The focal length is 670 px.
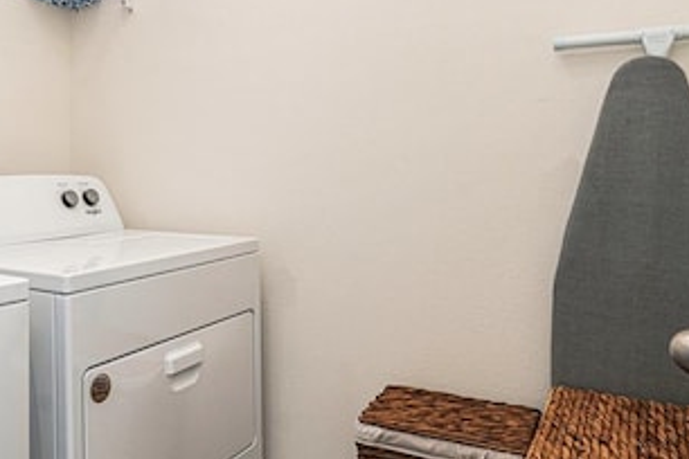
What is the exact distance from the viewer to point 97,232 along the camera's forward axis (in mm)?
1943

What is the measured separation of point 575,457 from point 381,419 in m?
0.45

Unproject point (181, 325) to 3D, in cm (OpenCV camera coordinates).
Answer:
(-38, 22, 154)

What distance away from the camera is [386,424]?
156cm

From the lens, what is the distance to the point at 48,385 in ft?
3.99

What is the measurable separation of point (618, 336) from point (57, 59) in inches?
71.6

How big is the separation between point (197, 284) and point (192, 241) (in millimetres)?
221

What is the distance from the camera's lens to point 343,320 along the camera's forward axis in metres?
1.89

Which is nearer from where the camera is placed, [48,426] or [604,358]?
[48,426]

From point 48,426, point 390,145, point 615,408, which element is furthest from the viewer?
point 390,145

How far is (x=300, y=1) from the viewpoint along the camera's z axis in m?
1.85

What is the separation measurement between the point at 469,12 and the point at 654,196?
0.58 metres

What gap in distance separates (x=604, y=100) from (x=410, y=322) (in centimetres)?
69

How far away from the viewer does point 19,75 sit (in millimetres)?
1983

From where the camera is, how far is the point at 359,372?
1.89 metres

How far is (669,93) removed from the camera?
1.51 metres

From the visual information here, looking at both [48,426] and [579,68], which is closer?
[48,426]

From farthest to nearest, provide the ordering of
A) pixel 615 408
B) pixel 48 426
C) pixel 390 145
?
1. pixel 390 145
2. pixel 615 408
3. pixel 48 426

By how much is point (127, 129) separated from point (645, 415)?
158 cm

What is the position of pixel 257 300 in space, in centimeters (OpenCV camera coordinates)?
(-25, 20, 188)

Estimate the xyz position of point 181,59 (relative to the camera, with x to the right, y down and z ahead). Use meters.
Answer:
(-0.51, -0.54, 2.02)

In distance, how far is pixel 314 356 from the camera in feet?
6.35

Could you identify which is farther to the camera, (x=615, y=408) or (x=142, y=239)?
(x=142, y=239)
